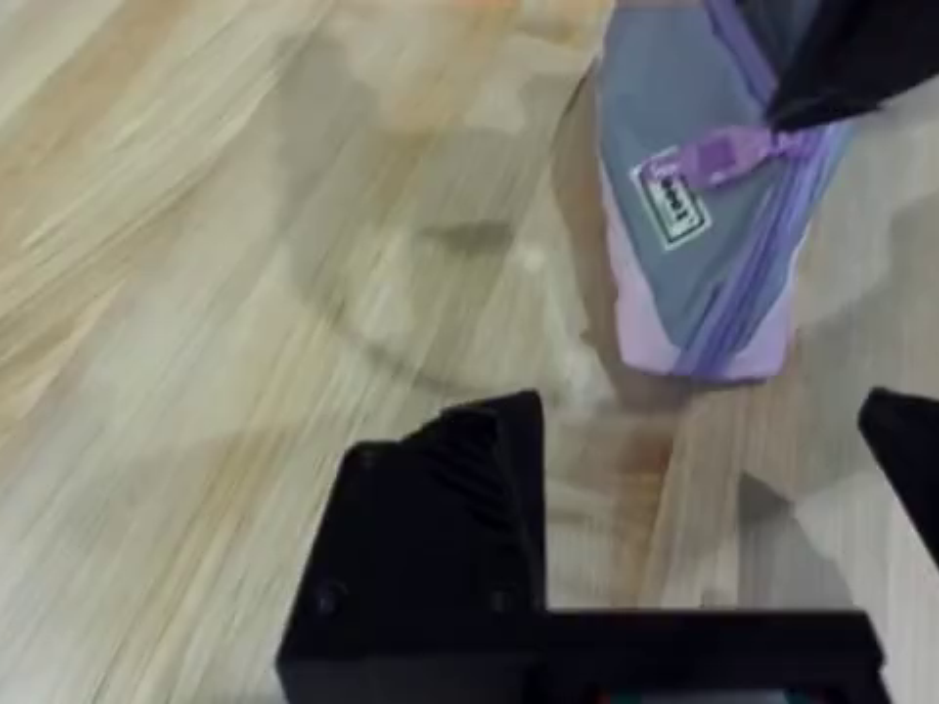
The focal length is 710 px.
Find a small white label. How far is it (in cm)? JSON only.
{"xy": [675, 208], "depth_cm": 27.5}
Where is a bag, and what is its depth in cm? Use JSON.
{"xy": [715, 182], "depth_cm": 26.3}
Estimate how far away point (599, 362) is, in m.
0.298
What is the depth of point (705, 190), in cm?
26.7
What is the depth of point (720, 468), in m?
0.283
